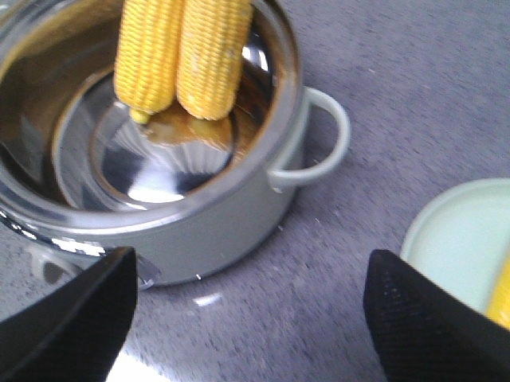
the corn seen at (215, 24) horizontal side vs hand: Left
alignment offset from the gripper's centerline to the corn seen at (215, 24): Left 2.8 cm; up 7.4 cm
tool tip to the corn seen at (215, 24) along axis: 19.0 cm
